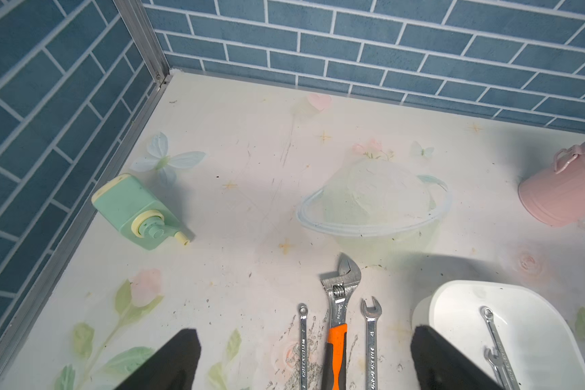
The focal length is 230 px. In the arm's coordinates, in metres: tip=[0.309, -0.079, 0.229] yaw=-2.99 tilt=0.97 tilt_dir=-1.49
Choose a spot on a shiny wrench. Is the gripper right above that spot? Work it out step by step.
Shiny wrench: at (301, 306)
Going straight down, the gripper lands at: (286, 332)
Error right in the picture: about 0.019 m
Error up in the picture: about 0.029 m
Picture right, in the arm's axes = (cos(yaw), sin(yaw)) = (cos(-2.99), sin(-2.99)) = (-0.989, -0.151)
Picture up, in the arm's axes = (-sin(yaw), cos(yaw)) = (0.151, -0.989)
Move = error right * picture right + error up * picture up = 0.019 * (-0.989, -0.151) + 0.029 * (0.151, -0.989) = (-0.014, -0.032) m
New position = tip + move = (0.309, -0.079) + (-0.014, -0.032) = (0.295, -0.111) m
Distance to move = sqrt((-0.014)^2 + (-0.032)^2) = 0.035 m
Lined up (within 0.02 m)? 0.035 >= 0.02, so no
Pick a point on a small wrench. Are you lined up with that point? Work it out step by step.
Small wrench: at (371, 312)
Going straight down, the gripper lands at: (286, 332)
Error right in the picture: about 0.111 m
Error up in the picture: about 0.020 m
Picture right, in the arm's axes = (cos(yaw), sin(yaw)) = (cos(-2.99), sin(-2.99)) = (-0.989, -0.151)
Picture up, in the arm's axes = (-sin(yaw), cos(yaw)) = (0.151, -0.989)
Move = error right * picture right + error up * picture up = 0.111 * (-0.989, -0.151) + 0.020 * (0.151, -0.989) = (-0.107, -0.037) m
New position = tip + move = (0.309, -0.079) + (-0.107, -0.037) = (0.202, -0.116) m
Distance to move = sqrt((-0.107)^2 + (-0.037)^2) = 0.113 m
Lined up (within 0.02 m)? 0.113 >= 0.02, so no
